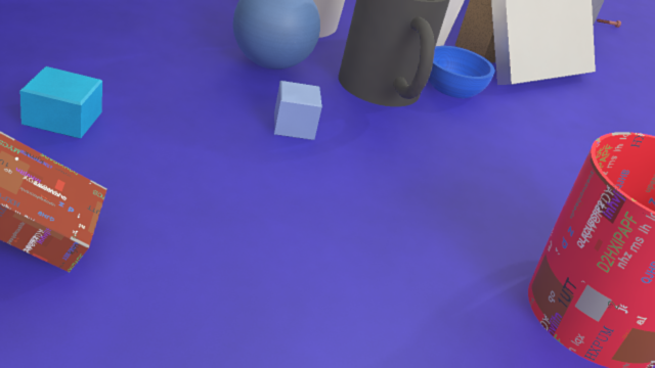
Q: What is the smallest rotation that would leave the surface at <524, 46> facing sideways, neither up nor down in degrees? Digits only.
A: 32
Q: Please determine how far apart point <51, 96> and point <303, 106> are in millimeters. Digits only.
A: 159
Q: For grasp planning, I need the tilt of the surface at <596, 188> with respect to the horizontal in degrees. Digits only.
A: 90
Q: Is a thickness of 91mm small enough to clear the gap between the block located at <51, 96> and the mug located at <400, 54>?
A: yes
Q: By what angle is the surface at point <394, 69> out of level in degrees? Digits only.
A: 90
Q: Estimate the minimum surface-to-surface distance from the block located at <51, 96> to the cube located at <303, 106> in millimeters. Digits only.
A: 115
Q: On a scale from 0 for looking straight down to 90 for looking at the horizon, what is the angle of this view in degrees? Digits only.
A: 56
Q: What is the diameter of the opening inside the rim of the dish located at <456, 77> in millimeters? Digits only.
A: 52
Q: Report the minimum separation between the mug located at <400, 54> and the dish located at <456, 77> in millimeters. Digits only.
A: 6
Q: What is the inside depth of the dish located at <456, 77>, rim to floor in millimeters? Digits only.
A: 22
